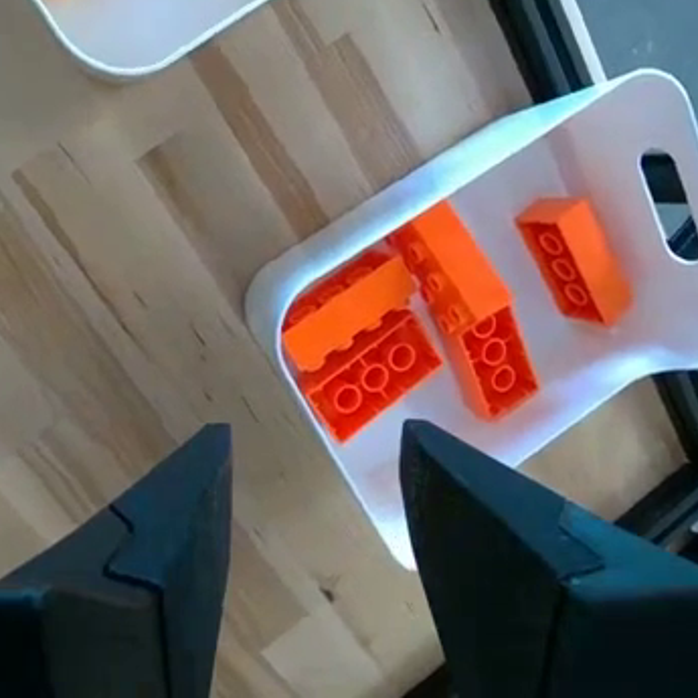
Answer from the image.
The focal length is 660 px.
the red-orange block at (x=561, y=229) side relative to gripper (left/right) = Right
the red-orange studded plastic brick at (x=462, y=286) distance from fingertips = 19.1 cm
the red-orange block at (x=561, y=229) observed depth = 31.0 cm
